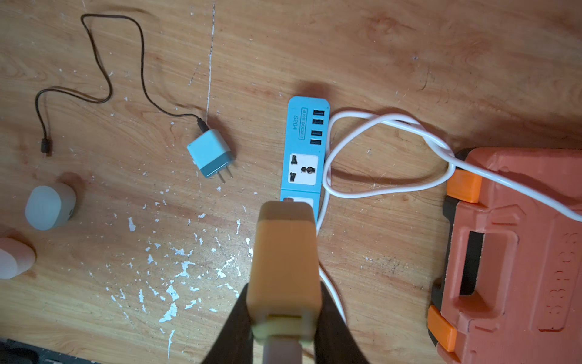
> If a function returns true when its first argument is nearer the camera, does `check(the yellow block-shaped plastic charger, the blue plastic power strip)` return true?
1. yes
2. no
1
> Which side of the photo, top or bottom, should a crop start from so that the yellow block-shaped plastic charger disappears before the blue plastic power strip?
1. top
2. bottom
2
